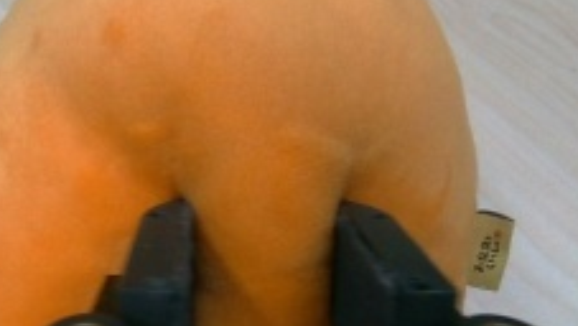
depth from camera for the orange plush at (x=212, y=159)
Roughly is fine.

3 inches from the camera.

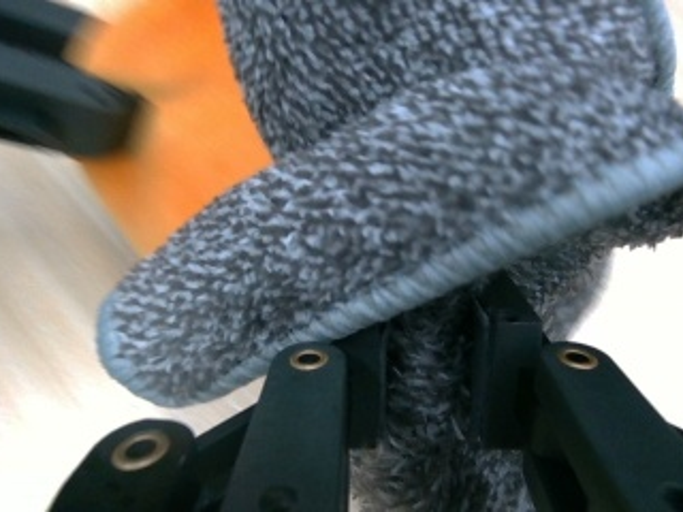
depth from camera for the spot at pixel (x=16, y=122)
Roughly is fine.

4 inches from the camera.

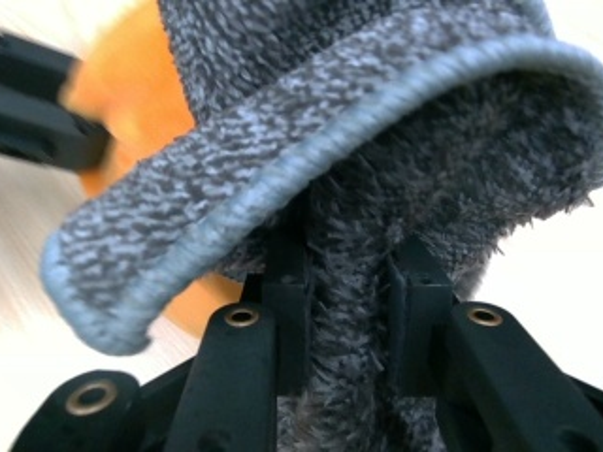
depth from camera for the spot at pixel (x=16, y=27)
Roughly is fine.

10 inches from the camera.

